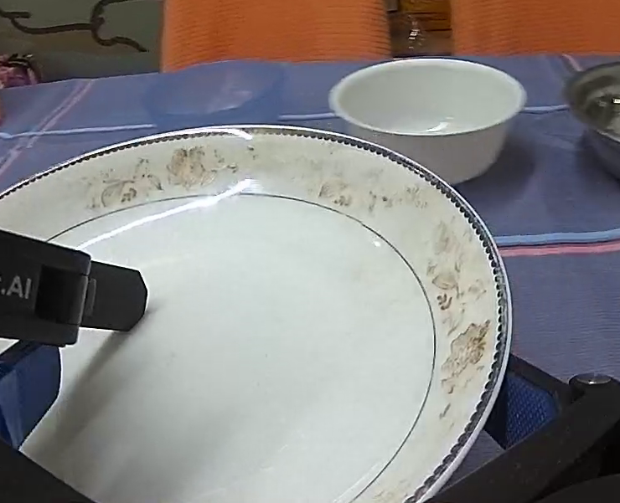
Operator: I'd like the distance from the camera to the spot at pixel (436, 392). Answer in inches. Leave out the unit.
Robot: 5.0
Operator: Kindly provide the distance between the spot at pixel (324, 485) and the spot at pixel (526, 155). Answer in inches. Leave out the unit.
Robot: 12.1
Operator: Is the spot at pixel (526, 155) nearer the camera than the spot at pixel (43, 70) is? Answer yes or no.
Robot: Yes
Operator: Which is the more distant of the spot at pixel (434, 278) and the spot at pixel (99, 20)?
Robot: spot at pixel (99, 20)
Operator: Work out how far the spot at pixel (403, 107) is from the camera's viewpoint. Answer in inches. Leave out the unit.
Robot: 15.7
Operator: How far back from the lens is the spot at pixel (324, 485) (inches)? Leave out the unit.
Robot: 4.8
